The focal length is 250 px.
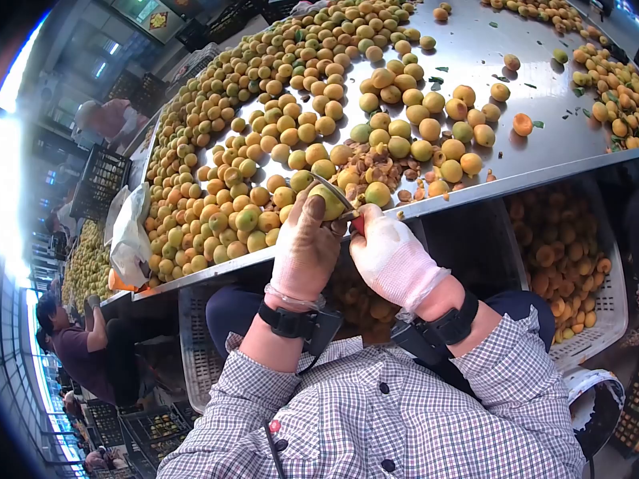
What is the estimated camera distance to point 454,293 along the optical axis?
216 millimetres

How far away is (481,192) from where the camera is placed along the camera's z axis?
0.327 m

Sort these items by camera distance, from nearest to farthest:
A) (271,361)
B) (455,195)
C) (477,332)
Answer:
(477,332) < (271,361) < (455,195)

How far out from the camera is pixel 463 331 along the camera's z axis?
205 mm

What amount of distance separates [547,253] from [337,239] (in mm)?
542

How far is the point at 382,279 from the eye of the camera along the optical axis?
243 mm

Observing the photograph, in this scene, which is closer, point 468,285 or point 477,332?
point 477,332

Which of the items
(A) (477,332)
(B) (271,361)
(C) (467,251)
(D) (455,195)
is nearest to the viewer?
(A) (477,332)

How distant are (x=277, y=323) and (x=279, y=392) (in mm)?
102

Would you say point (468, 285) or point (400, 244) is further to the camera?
point (468, 285)

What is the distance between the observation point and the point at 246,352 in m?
0.291

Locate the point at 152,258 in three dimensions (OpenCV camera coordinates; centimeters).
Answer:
(-51.7, 5.2, 62.9)

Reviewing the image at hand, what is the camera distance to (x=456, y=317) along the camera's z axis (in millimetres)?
206

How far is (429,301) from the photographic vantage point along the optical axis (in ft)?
0.730

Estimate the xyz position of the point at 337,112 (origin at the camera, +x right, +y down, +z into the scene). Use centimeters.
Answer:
(3.6, -29.3, 51.4)

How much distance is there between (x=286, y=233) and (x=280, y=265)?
0.133ft

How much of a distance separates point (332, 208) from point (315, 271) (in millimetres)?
78

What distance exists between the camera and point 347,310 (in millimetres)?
729

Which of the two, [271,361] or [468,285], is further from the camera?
[468,285]

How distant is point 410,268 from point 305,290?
0.428 ft

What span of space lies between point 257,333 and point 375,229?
0.643ft

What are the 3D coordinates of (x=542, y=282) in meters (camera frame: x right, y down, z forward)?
(0.560, 0.106, 0.423)

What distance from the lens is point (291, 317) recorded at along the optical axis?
0.294 m
